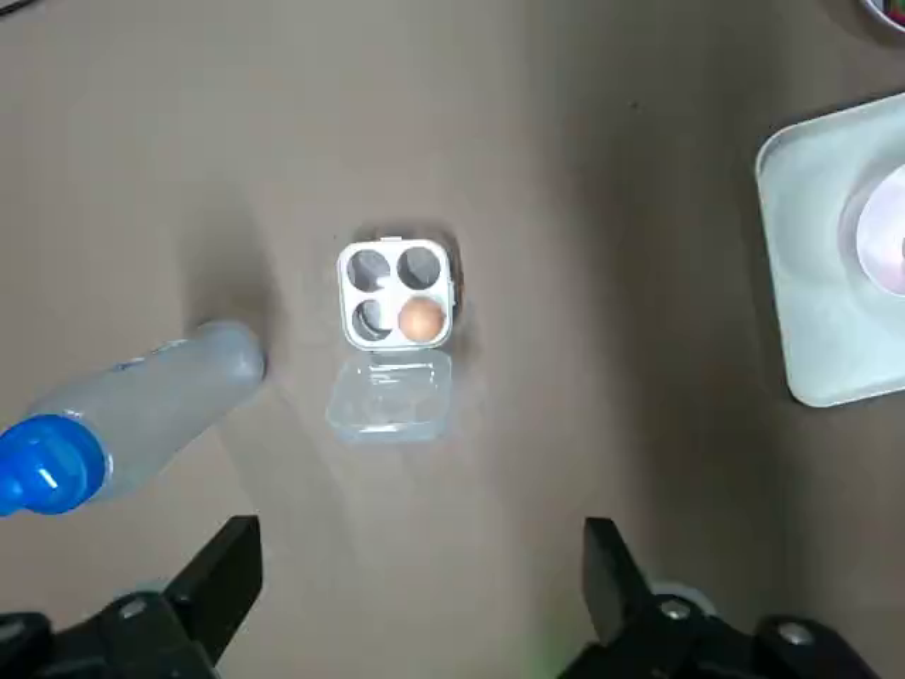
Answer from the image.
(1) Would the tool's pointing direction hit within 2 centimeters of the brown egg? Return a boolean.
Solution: False
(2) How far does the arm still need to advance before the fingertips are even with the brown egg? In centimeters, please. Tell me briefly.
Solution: Roughly 35.0 centimeters.
